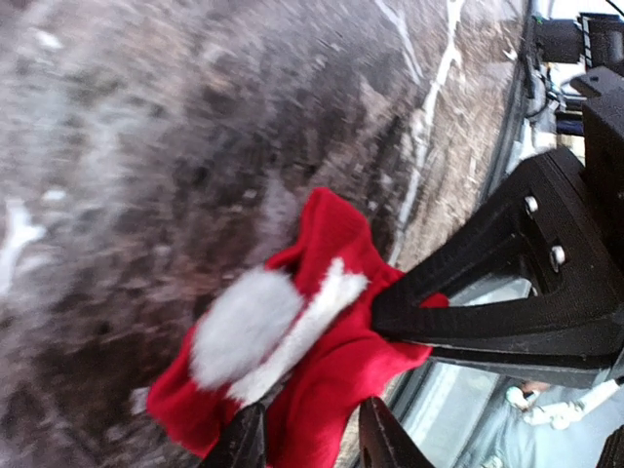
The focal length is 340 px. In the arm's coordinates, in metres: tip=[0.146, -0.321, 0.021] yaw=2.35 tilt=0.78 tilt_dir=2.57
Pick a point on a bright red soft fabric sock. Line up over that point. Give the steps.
Bright red soft fabric sock: pixel (334, 265)
Where the gripper would land: (310, 409)
Error right in the image ≈ 0.019 m
Error up in the image ≈ 0.039 m
Image right, in the arm's axes = (cos(yaw), sin(yaw)) = (cos(2.35), sin(2.35)) = (-0.703, 0.711)
Image up, in the arm's axes = (-sin(yaw), cos(yaw)) = (-0.711, -0.703)
Move = error right · image right + error up · image up = 0.019 · (-0.703, 0.711) + 0.039 · (-0.711, -0.703) = (-0.041, -0.014) m
New position = tip + move = (0.146, -0.321) + (-0.041, -0.014) = (0.105, -0.335) m
Length of the move = √((-0.041)² + (-0.014)²) = 0.043 m
Already lined up (within 0.02 m)? 0.043 ≥ 0.02, so no
